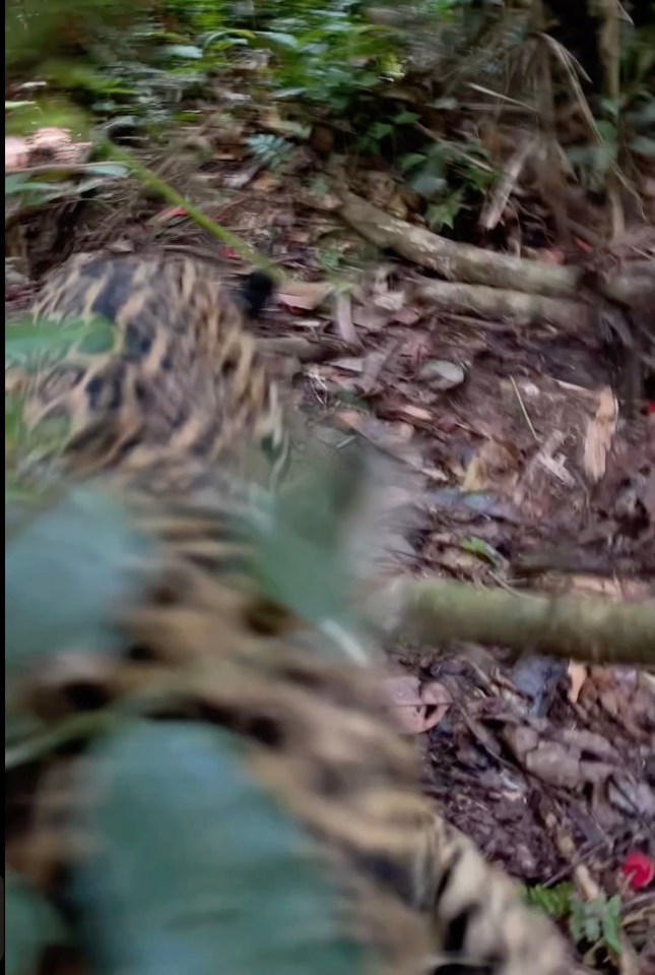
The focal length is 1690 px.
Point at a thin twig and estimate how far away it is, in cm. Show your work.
Location: (524, 410)
Edges: (510, 376), (537, 442)
Apparent size = sqrt((537 - 510)^2 + (442 - 376)^2) = 71 px
Actual size: about 12.9 cm
Distance = focal length * actual size / apparent size = 1690 * 12.9 / 71 = 307.1 cm
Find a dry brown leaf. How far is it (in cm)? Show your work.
Location: (600, 435)
Edges: (591, 480), (608, 386)
Apparent size = sqrt((608 - 591)^2 + (480 - 386)^2) = 96 px
Actual size: about 16.6 cm
Distance = focal length * actual size / apparent size = 1690 * 16.6 / 96 = 292.2 cm
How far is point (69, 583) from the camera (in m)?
1.423
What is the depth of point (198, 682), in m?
1.466
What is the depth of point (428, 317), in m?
3.247
